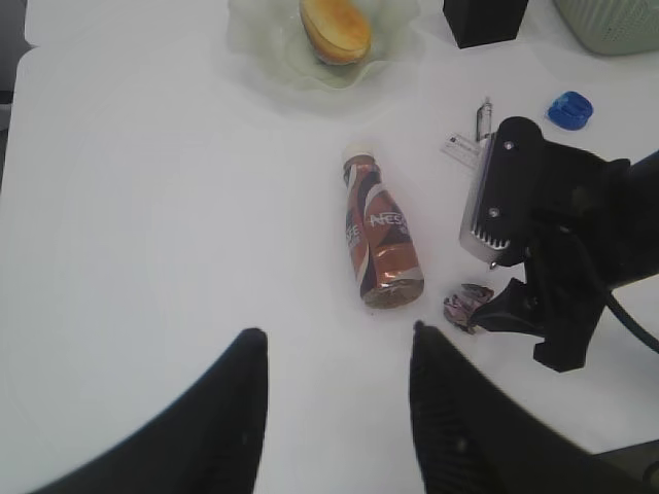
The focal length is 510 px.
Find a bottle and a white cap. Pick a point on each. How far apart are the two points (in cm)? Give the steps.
Bottle: pixel (387, 272), depth ≈ 42.1 cm
White cap: pixel (360, 148), depth ≈ 50.4 cm
Offset in the image plane ≈ 11.8 cm
Depth offset = 50.4 - 42.1 = 8.3 cm
Straight-line distance = sqrt(offset in the image plane^2 + depth offset^2) = sqrt(11.8^2 + 8.3^2) = 14.4 cm
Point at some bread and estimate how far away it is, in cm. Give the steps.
Location: (337, 30)
Edge pixels: (307, 32), (370, 32)
Size in pixels = 370 - 307 = 63 px
Actual size ≈ 7.4 cm
Depth = focal length * actual size / size in pixels = 510 * 7.4 / 63 = 59.9 cm
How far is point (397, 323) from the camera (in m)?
0.46
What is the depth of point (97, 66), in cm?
61.9
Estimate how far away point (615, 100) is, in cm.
57.0
